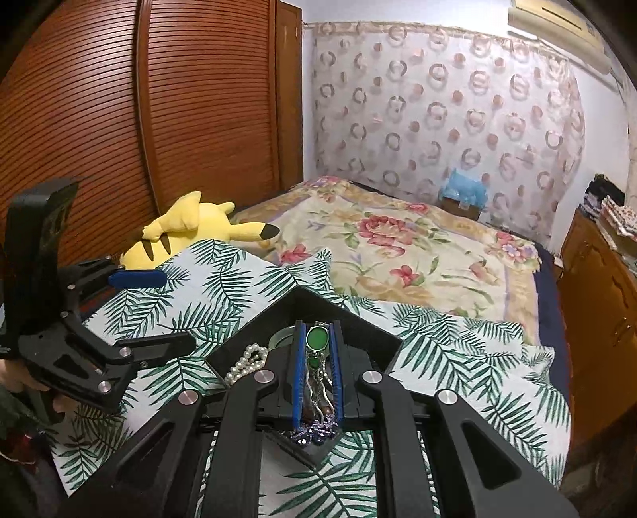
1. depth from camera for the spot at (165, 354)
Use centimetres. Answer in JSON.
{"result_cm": 11.8}
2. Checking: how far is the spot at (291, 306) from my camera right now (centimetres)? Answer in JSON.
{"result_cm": 26.8}
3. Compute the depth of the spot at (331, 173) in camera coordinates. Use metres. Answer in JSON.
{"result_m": 2.213}
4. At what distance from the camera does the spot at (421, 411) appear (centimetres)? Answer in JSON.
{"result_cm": 6.6}
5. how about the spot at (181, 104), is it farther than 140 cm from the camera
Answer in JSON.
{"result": false}
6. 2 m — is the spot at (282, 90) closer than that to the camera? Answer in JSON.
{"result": true}
